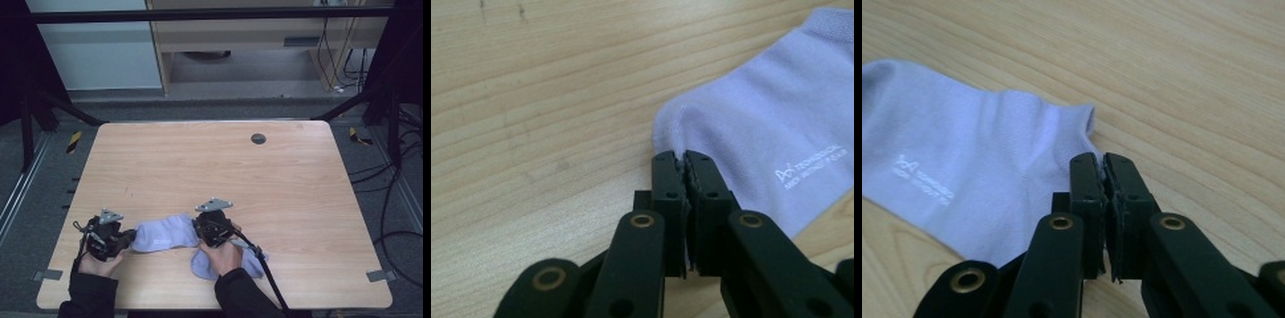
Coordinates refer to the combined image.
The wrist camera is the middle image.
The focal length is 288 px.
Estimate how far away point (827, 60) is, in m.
0.158
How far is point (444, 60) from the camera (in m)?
0.150
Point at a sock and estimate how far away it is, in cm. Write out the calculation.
Location: (792, 125)
Endpoints: (767, 49), (852, 186)
Apparent size = √((852 − 767)² + (186 − 49)²) = 161 px
Real size ≈ 8.4 cm
Distance from the camera = focal length × real size / apparent size = 288 × 8.4 / 161 = 15.0 cm
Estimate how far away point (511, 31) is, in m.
0.161
